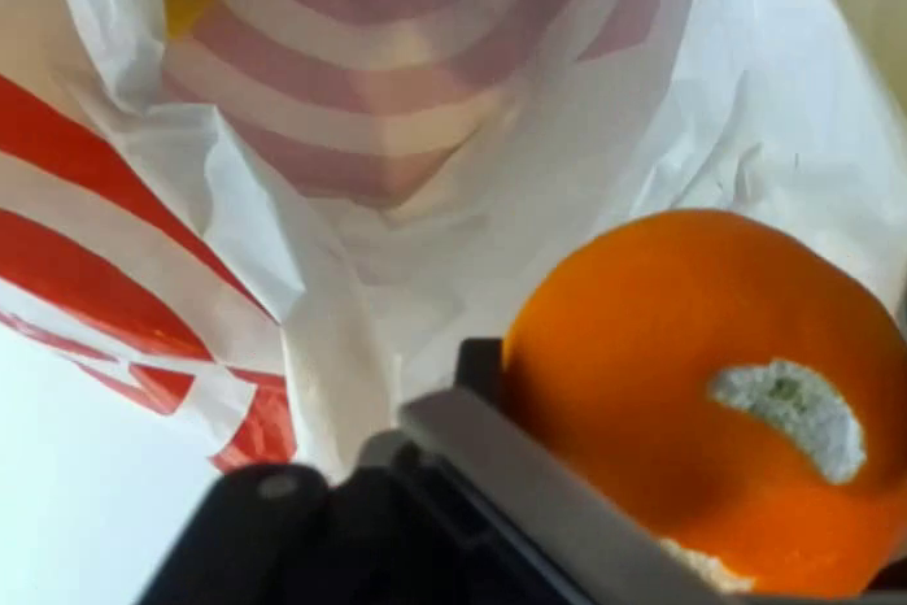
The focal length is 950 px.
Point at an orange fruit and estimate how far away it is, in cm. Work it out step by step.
Position in the image: (641, 323)
Endpoints: (568, 257), (905, 531)
Size in pixels = sqrt((905 - 568)**2 + (531 - 257)**2) = 434 px
Real size ~ 6.7 cm
Distance = focal length * real size / size in pixels = 950 * 6.7 / 434 = 14.7 cm
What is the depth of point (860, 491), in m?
0.14
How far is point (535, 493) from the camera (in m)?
0.10
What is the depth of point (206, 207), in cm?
30.2
